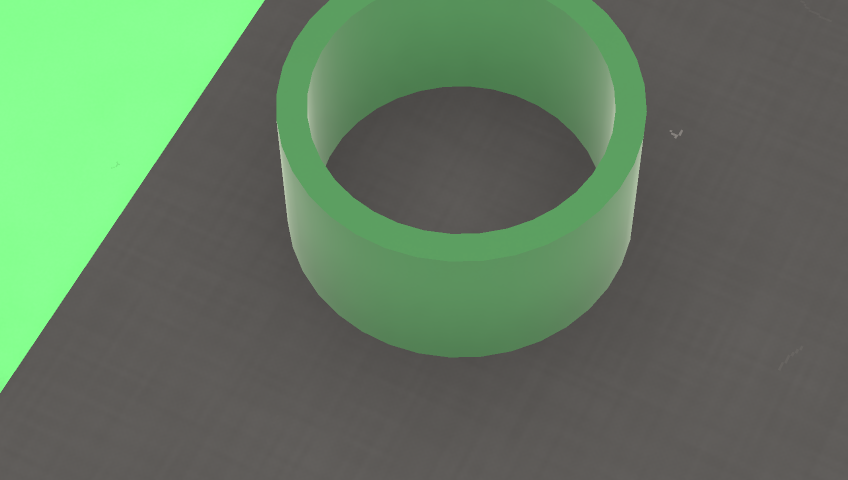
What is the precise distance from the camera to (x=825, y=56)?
0.646 metres

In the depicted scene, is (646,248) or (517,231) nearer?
(517,231)

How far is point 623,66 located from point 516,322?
0.069 metres

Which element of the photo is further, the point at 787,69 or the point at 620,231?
the point at 787,69

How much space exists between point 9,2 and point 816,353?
24.3 cm

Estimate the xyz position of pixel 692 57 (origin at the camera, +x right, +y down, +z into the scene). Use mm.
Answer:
(73, -50, 647)

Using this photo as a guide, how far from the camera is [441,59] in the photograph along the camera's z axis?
2.070 ft

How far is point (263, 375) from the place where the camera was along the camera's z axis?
597mm

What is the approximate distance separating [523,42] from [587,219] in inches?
2.87

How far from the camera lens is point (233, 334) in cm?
60.3

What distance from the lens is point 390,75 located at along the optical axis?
2.066 feet

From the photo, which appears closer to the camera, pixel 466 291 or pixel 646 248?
pixel 466 291

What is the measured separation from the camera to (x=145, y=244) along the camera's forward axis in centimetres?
61.7

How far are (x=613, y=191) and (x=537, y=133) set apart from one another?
0.070 metres

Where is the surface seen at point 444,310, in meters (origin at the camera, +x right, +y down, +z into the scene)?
(0.005, 0.017, 0.579)

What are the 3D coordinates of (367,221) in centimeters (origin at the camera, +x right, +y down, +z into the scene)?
(-1.3, -0.4, 56.4)

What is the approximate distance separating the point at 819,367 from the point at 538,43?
0.110 metres

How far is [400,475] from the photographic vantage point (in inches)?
22.94

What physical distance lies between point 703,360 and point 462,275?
74 millimetres

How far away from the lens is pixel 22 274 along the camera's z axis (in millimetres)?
615

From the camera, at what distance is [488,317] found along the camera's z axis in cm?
58.3
